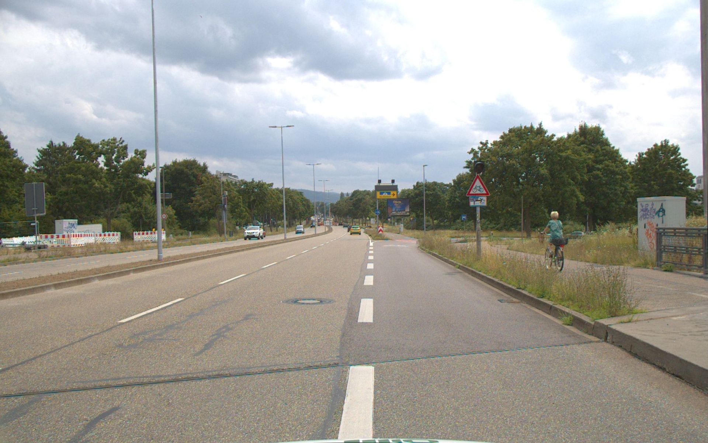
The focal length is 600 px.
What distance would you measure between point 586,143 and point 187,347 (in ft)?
239

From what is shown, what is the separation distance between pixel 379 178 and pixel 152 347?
202 ft

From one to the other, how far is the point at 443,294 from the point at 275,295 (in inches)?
146

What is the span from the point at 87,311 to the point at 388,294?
612 cm

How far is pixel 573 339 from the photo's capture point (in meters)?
8.06

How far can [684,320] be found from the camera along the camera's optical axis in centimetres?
806

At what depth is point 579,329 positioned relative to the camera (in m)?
8.87

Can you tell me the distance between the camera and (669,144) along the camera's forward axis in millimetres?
76891

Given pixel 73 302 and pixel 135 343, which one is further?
pixel 73 302

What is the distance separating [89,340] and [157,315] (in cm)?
232

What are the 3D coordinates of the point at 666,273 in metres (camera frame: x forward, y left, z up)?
(14.29, -7.37, -1.28)

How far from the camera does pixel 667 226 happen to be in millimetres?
18596

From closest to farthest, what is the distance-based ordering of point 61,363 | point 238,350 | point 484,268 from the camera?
point 61,363 < point 238,350 < point 484,268

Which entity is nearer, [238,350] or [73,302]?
[238,350]

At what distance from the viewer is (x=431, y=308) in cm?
1099

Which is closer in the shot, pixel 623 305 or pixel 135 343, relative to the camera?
pixel 135 343

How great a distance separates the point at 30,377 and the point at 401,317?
5643 mm

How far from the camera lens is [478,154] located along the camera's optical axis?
69.8 metres

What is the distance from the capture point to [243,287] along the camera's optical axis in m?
14.6

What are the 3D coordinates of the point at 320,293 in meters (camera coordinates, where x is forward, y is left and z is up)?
(13.33, 0.88, -1.60)

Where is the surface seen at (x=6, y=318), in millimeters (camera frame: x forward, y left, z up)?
(9925, 5895, -1589)

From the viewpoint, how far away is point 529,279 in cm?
1304

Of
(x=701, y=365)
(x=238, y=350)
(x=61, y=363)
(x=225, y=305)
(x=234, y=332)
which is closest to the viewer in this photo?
(x=701, y=365)
